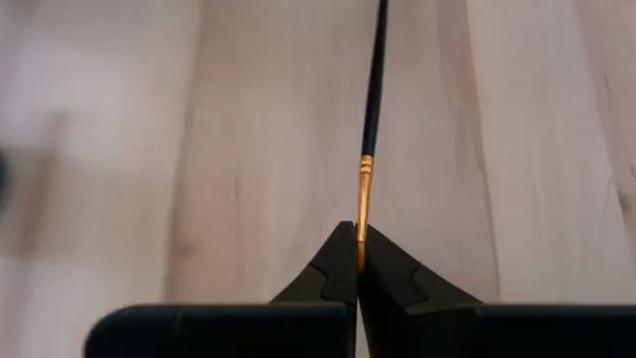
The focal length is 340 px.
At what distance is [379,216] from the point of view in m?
0.14

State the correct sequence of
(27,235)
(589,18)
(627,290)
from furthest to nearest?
(27,235) > (589,18) > (627,290)

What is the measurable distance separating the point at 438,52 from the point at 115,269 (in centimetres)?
17.8

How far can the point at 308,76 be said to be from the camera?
6.43 inches

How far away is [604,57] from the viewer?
14.0cm

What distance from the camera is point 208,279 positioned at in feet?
0.47

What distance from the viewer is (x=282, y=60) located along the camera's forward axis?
0.17 m

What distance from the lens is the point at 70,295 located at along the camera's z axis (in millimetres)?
154

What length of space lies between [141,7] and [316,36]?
109 millimetres

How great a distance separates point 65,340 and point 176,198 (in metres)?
0.08

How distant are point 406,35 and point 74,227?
0.606ft

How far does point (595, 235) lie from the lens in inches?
4.81

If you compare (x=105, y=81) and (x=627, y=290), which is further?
(x=105, y=81)

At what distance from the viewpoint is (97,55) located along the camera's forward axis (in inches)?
7.55

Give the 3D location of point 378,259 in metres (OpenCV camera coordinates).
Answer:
(0.014, 0.019, 0.077)

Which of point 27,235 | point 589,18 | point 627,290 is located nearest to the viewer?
point 627,290

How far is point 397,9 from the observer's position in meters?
0.17

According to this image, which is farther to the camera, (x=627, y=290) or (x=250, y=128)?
(x=250, y=128)

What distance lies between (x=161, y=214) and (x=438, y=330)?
0.14 metres

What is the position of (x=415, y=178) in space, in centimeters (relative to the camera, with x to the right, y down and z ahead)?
(4.1, 0.0, 14.0)

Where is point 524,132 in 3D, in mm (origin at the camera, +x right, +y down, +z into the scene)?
(86, -19, 137)

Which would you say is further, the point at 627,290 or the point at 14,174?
the point at 14,174

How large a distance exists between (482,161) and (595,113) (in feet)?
0.16
